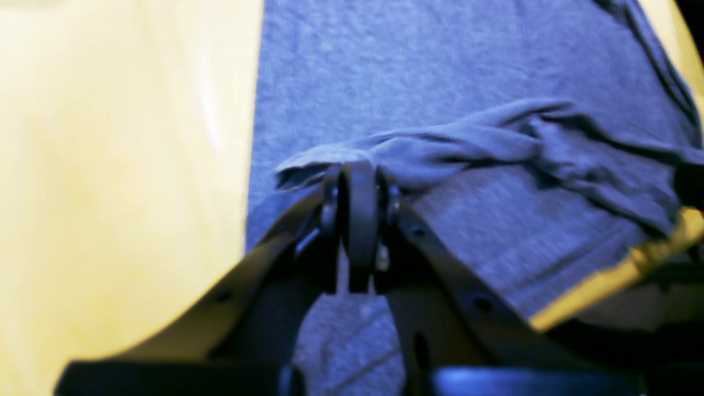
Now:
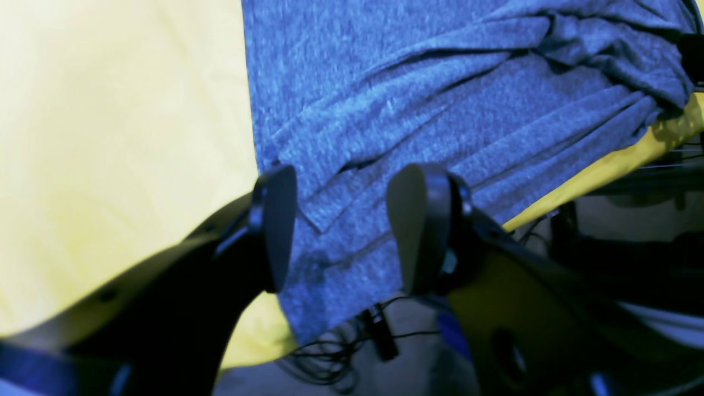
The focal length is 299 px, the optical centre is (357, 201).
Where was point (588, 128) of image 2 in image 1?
[573, 254]
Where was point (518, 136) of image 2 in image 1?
[506, 262]
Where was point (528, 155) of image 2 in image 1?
[515, 282]
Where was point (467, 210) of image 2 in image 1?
on the gripper
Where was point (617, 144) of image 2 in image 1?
[603, 270]
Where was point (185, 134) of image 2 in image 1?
[170, 244]
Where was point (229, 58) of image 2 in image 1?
[227, 171]
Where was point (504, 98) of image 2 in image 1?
[489, 217]
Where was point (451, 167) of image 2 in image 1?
hidden
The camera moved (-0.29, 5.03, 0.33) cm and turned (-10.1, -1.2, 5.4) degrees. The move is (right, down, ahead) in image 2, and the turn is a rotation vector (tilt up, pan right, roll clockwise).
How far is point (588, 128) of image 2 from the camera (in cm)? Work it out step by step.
Same point in image 1: (573, 254)
Lens distortion: small
Without the rotation = (573, 254) rotated by (10.1, 1.2, -5.4) degrees = (582, 180)
Parallax in y = 180 - 128 = 52 px
Pixels from centre = 180 - 201 = -21 px
Depth = (focal length · move down - pixels from centre · move ahead) / parallax = (299 · 5.03 - (-21) · 0.33) / 52 = (1503.97 - (-6.93)) / 52 = 1510.9 / 52 = 29.1 cm
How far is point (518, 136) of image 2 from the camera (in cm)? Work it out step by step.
Same point in image 1: (506, 262)
Lens distortion: small
Without the rotation = (506, 262) rotated by (10.1, 1.2, -5.4) degrees = (514, 194)
Parallax in y = 194 - 136 = 58 px
Pixels from centre = 194 - 201 = -7 px
Depth = (focal length · move down - pixels from centre · move ahead) / parallax = (299 · 5.03 - (-7) · 0.33) / 58 = (1503.97 - (-2.31)) / 58 = 1506.28 / 58 = 26.0 cm
